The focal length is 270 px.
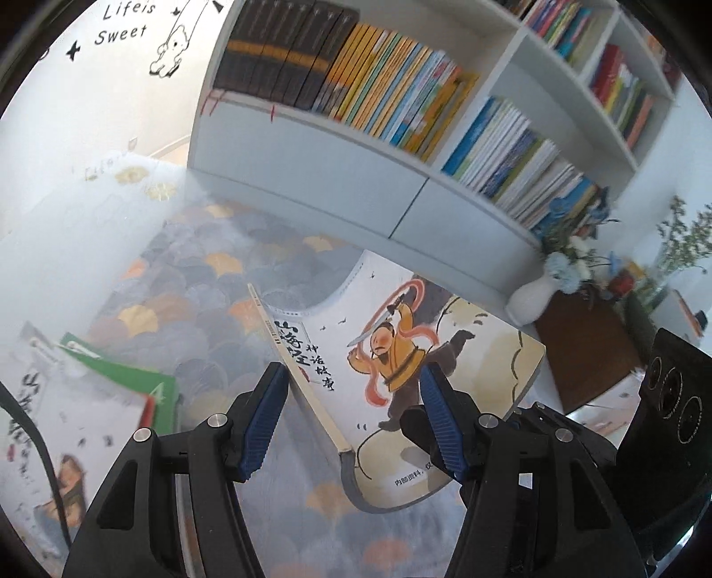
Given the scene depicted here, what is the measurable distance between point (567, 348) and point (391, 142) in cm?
67.2

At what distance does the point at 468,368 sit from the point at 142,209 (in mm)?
492

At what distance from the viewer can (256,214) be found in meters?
0.45

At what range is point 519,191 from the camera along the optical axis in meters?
0.53

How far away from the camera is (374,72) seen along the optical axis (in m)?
0.40

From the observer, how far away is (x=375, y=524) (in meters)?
0.21

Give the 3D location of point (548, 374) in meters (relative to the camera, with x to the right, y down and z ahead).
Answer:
(0.474, 0.191, 0.516)

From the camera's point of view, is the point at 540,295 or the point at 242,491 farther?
the point at 540,295

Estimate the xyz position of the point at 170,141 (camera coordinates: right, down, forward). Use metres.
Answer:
(-1.394, -1.180, 1.500)

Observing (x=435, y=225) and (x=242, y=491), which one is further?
(x=435, y=225)

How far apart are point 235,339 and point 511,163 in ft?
2.10

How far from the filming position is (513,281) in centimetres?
66.3

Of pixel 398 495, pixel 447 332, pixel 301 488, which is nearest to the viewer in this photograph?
pixel 398 495

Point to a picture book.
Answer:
[400,355]

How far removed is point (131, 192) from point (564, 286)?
0.93 metres

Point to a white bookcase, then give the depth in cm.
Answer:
(356, 147), 48.9 cm

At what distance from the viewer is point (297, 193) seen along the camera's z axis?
0.55 metres

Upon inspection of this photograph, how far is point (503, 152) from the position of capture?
18.67 inches

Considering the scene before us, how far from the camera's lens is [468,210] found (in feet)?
1.80
